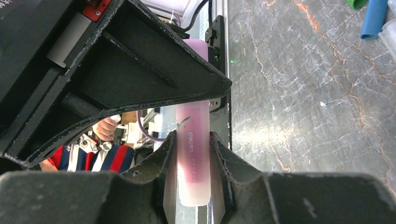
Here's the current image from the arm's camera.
lens-to-printed pink barrel seen at column 192, row 116 distance (centimetres)	13.3
